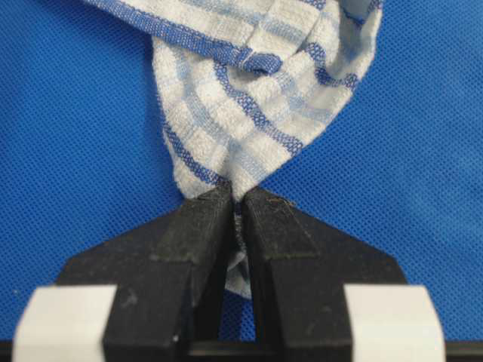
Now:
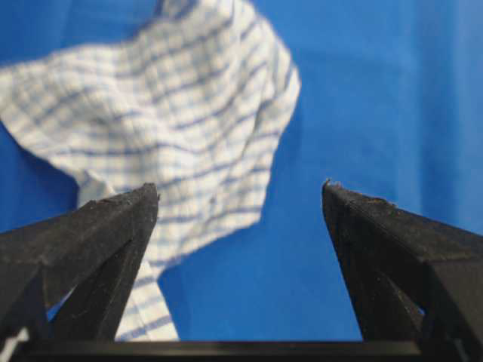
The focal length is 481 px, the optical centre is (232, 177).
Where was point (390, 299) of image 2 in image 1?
on the gripper
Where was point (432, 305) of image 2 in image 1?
on the gripper
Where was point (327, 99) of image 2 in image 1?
out of view
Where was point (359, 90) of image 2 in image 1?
out of view
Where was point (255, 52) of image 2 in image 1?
out of view
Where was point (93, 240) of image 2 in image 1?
on the gripper
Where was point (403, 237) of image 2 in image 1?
on the gripper
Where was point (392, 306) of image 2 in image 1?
on the gripper
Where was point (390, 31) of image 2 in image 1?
out of view
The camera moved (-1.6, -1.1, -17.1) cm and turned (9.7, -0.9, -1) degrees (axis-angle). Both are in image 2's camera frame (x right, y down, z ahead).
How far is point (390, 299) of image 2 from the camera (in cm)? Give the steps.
In image 1: it moves with the camera, so can't triangulate
Depth ~ 12.7 cm
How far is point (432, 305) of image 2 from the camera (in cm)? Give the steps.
In image 1: it moves with the camera, so can't triangulate
Depth ~ 8.8 cm
